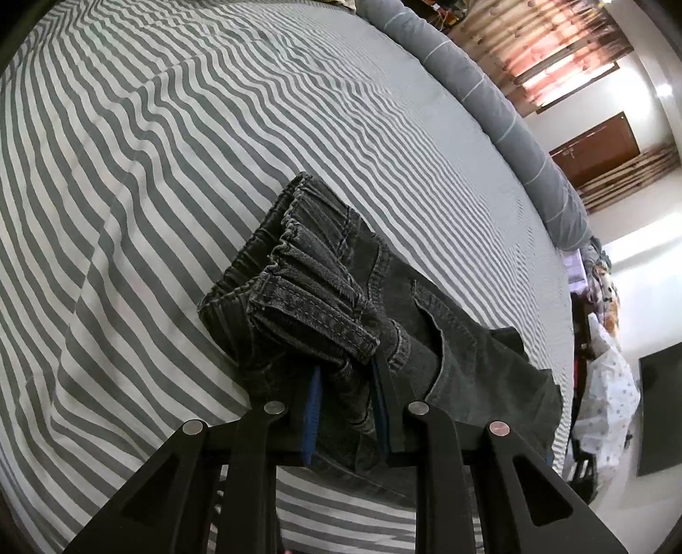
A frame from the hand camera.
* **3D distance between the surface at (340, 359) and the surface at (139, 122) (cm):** 22.5
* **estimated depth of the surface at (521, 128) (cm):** 71.5
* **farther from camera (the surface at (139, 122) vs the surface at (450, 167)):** surface at (450, 167)
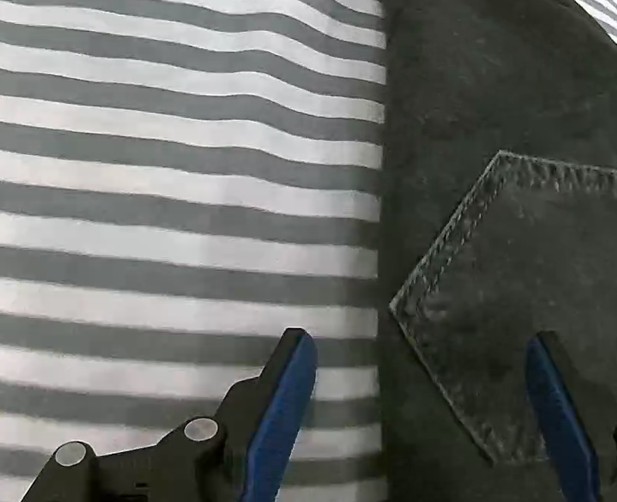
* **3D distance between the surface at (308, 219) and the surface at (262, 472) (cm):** 7.5
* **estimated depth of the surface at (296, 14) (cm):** 14.9
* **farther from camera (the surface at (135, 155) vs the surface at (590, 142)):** surface at (590, 142)
